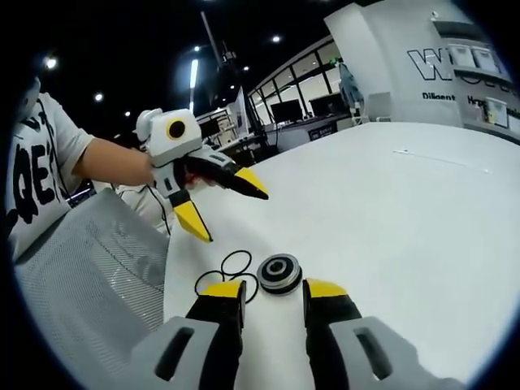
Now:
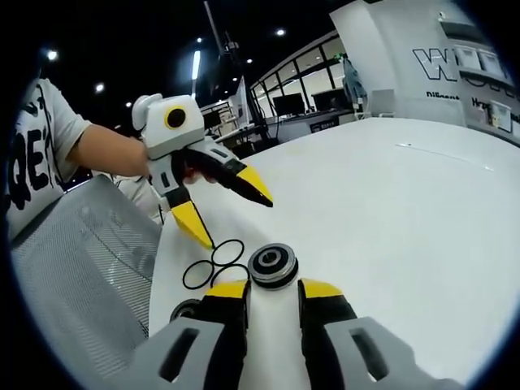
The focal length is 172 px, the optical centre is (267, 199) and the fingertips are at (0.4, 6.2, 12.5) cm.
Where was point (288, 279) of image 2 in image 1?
[293, 285]
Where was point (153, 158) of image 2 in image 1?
[157, 165]
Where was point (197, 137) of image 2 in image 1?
[197, 146]
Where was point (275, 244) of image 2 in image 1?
[281, 255]
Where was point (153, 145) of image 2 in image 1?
[156, 154]
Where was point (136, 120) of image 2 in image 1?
[141, 132]
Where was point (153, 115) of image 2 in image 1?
[155, 128]
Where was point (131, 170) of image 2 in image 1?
[134, 179]
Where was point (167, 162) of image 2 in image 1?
[170, 168]
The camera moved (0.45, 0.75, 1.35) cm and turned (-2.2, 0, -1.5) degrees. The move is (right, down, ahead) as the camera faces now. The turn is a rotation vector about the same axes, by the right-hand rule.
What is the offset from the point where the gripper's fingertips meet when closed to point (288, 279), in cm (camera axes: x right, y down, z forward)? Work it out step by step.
Match in image 1: (293, 285)
Lens distortion: small
Without the rotation = (293, 285) rotated by (2.2, 0, 1.5) degrees = (290, 278)
Parallax in x = 290 − 288 = 2 px, too small to triangulate
Depth by eye ≈ 12.8 cm
Right of the camera ≈ 1.7 cm
Down from the camera ≈ 6.5 cm
From the fingertips = (right, down, depth) − fingertips = (1.7, 6.5, 12.8) − (0.4, 6.2, 12.5) = (1.3, 0.3, 0.3) cm
Between the fingers? yes
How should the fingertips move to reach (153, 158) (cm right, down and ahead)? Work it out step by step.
Match in image 1: (157, 165)
Lens distortion: too large to triangulate
Depth by eye ≈ 16.4 cm
Right of the camera ≈ -13.3 cm
Down from the camera ≈ -4.8 cm
From the fingertips = (right, down, depth) − fingertips = (-13.3, -4.8, 16.4) − (0.4, 6.2, 12.5) = (-13.7, -11.0, 3.9) cm
Between the fingers? no
